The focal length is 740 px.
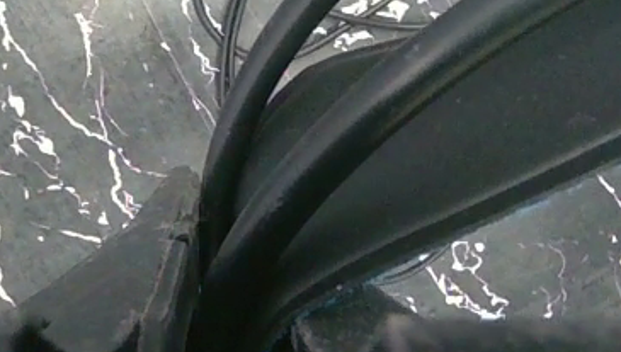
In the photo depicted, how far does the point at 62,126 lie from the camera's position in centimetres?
31.6

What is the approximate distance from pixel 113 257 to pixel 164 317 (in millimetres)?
19

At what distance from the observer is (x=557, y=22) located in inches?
3.45

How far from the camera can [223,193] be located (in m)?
0.113

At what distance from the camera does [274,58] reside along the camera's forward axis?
0.109m

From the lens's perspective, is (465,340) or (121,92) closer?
(465,340)

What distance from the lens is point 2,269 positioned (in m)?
0.329

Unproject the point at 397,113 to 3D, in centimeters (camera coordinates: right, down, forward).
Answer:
(0.9, -0.7, 8.2)

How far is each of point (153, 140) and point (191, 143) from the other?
17 millimetres

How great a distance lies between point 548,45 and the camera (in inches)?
3.40

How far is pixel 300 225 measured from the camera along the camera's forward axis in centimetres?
8.6

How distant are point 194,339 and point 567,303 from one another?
1.048 ft

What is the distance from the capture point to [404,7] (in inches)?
12.88

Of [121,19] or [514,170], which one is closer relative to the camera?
[514,170]

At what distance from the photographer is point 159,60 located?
0.315 meters

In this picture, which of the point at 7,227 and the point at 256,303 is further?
the point at 7,227

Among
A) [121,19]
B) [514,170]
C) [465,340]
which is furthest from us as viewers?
[121,19]

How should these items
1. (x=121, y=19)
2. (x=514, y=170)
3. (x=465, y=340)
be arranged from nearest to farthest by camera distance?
(x=465, y=340) → (x=514, y=170) → (x=121, y=19)

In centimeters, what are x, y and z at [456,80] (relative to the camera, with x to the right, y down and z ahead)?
(1.6, -1.1, 8.2)

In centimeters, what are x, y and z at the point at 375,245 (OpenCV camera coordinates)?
(0.7, 0.7, 8.1)

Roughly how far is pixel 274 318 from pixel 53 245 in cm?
26.9

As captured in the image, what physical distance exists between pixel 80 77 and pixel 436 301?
0.198m

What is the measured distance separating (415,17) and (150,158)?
134 millimetres
